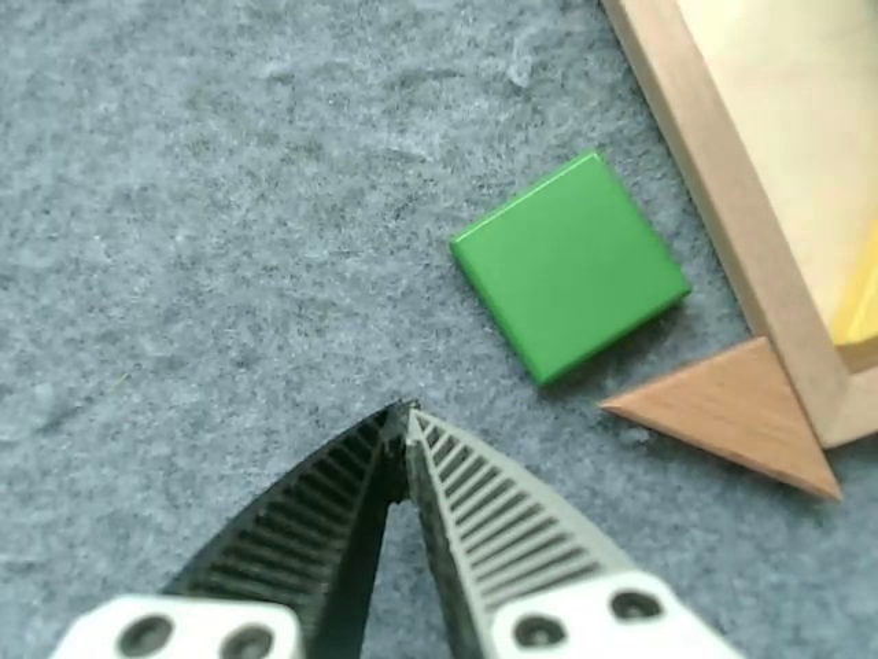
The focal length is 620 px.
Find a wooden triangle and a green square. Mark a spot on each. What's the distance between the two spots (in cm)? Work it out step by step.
Wooden triangle: pixel (729, 412), depth ≈ 11.7 cm
Green square: pixel (570, 269), depth ≈ 12.2 cm
Difference across the image ≈ 4.0 cm
Depth difference = 12.2 - 11.7 = 0.5 cm
Straight-line distance = sqrt(difference across the image^2 + depth difference^2) = sqrt(4.0^2 + 0.5^2) = 4.0 cm
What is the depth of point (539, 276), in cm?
12.3
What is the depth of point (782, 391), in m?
0.117
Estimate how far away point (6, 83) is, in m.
0.146
